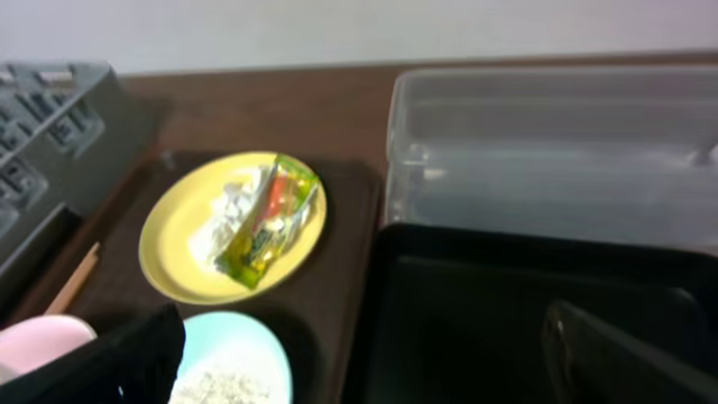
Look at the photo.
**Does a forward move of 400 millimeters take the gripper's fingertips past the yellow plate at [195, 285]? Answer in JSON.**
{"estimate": true}

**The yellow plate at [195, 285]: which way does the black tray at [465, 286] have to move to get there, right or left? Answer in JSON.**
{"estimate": "left"}

